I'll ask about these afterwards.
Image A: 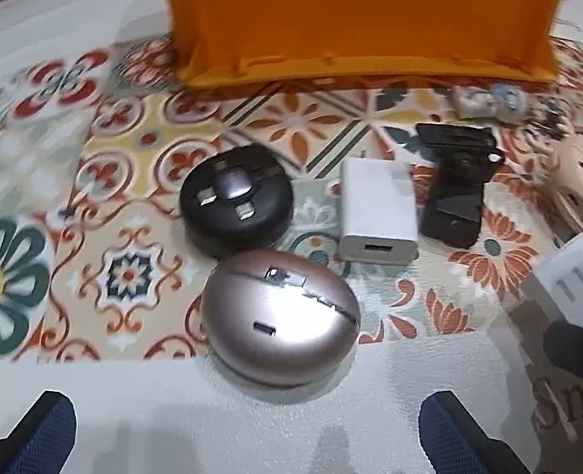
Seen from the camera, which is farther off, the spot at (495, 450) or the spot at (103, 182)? Out of the spot at (495, 450) and the spot at (103, 182), the one further from the camera is the spot at (103, 182).
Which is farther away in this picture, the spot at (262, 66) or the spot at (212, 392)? Ranking the spot at (262, 66) and the spot at (212, 392) by depth, the farther comes out as the spot at (262, 66).
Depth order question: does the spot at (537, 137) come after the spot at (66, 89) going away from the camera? no
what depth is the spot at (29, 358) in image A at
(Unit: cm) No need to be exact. Seen from the camera, the spot at (29, 358) in image A lies at a depth of 17 cm.
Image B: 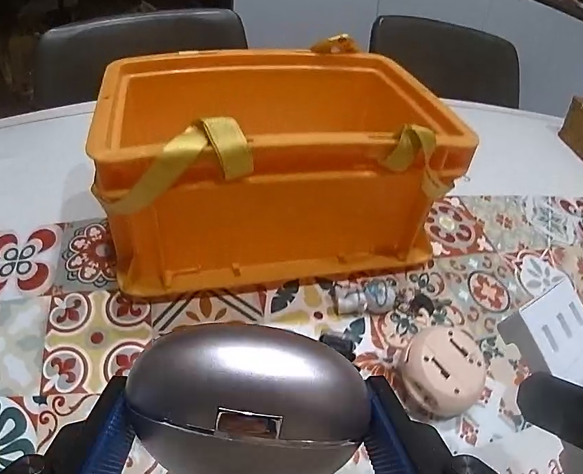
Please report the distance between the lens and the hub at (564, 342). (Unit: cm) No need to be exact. The camera sees the hub at (564, 342) at a depth of 14 cm.
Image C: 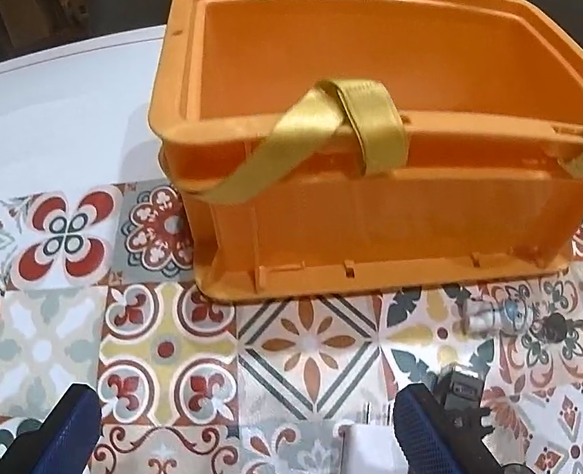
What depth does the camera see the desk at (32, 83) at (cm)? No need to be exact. In this image, the depth of the desk at (32, 83) is roughly 44 cm.
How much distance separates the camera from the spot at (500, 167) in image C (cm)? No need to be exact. In camera coordinates, the spot at (500, 167) in image C has a depth of 19 cm.
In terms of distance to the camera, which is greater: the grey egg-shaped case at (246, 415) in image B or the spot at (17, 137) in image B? When the grey egg-shaped case at (246, 415) in image B and the spot at (17, 137) in image B are compared by camera distance, the farther is the spot at (17, 137) in image B.
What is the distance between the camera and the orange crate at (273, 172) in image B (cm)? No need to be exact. Looking through the camera, the orange crate at (273, 172) in image B is about 28 cm away.
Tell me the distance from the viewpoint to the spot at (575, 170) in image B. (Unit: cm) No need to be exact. Along the camera's viewing axis, the spot at (575, 170) in image B is 65 cm out.
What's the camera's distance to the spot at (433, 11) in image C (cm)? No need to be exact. The distance between the lens and the spot at (433, 11) in image C is 29 cm.
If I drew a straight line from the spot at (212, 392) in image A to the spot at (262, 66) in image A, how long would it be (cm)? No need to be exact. The distance separating the spot at (212, 392) in image A and the spot at (262, 66) in image A is roughly 20 cm.
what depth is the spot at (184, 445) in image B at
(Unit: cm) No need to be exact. The distance between the lens and the spot at (184, 445) in image B is 9 cm.
